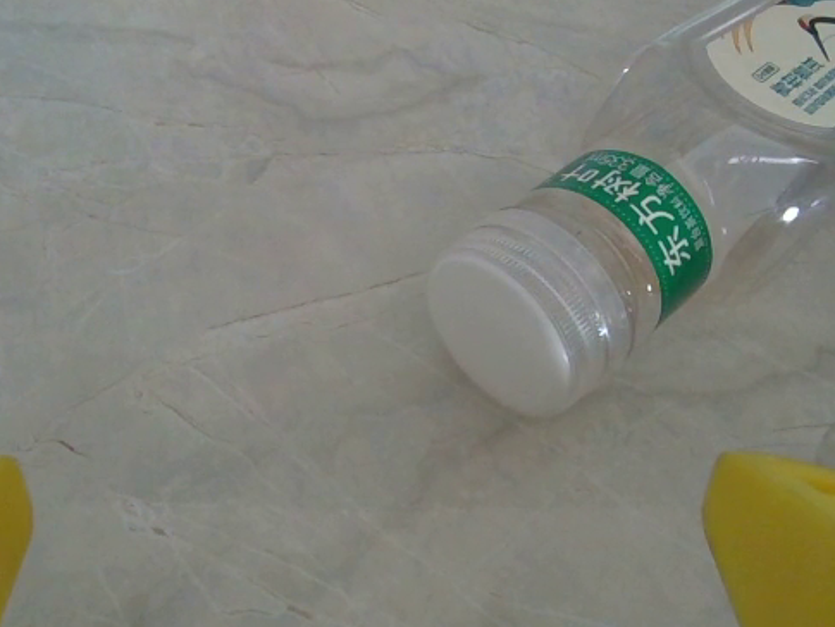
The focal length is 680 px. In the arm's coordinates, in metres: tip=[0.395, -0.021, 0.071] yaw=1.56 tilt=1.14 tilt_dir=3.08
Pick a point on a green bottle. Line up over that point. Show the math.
Green bottle: at (646, 235)
Spot straight below the gripper: (336, 580)
Gap right in the image ≈ 0.055 m
Gap up in the image ≈ 0.051 m
Image right, in the arm's axes = (cos(yaw), sin(yaw)) = (cos(1.56), sin(1.56)) = (0.011, 1.000)
Image up, in the arm's axes = (-sin(yaw), cos(yaw)) = (-1.000, 0.011)
Move = gap right × image right + gap up × image up = 0.055 × (0.011, 1.000) + 0.051 × (-1.000, 0.011) = (-0.050, 0.056) m
Target = tip + move = (0.395, -0.021) + (-0.050, 0.056) = (0.345, 0.035) m
Distance to move = √((-0.050)² + 0.056²) = 0.075 m
Lined up before moving (within 0.02 m)? 0.075 ≥ 0.02, so no
